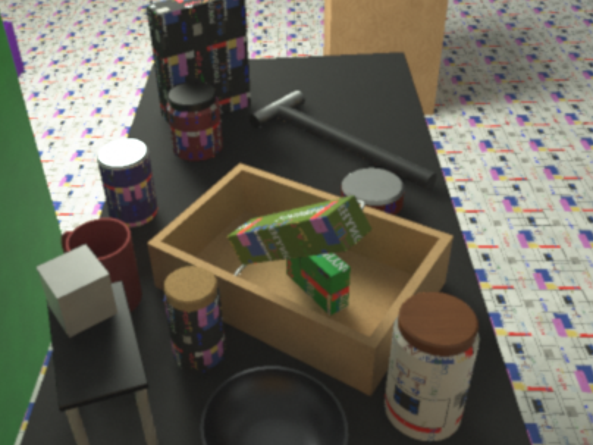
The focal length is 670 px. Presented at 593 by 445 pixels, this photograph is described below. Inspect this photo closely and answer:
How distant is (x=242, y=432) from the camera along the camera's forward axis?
0.691m

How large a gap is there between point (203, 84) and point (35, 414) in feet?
1.890

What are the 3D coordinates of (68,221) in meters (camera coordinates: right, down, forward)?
(-0.695, -0.002, 1.966)

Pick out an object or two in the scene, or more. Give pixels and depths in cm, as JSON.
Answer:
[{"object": "jar", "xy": [194, 121], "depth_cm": 102.2}, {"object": "can", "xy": [128, 182], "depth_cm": 89.3}, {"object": "hammer", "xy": [341, 138], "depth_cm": 108.5}]

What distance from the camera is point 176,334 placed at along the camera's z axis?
710 millimetres

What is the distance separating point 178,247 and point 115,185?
135mm

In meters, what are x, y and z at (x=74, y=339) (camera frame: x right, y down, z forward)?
(-0.218, 0.117, 0.639)

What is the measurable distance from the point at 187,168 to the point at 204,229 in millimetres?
202

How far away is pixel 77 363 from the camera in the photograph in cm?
61.7

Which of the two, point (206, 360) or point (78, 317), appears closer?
point (78, 317)

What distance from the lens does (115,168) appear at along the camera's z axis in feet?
2.878

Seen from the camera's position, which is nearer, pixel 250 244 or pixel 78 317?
pixel 78 317

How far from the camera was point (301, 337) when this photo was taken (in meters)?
0.743

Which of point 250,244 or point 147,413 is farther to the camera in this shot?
point 250,244

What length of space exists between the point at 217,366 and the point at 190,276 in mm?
116

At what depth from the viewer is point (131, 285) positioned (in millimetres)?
801

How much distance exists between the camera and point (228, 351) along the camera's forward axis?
30.54 inches

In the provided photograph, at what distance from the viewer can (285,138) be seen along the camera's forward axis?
1127mm
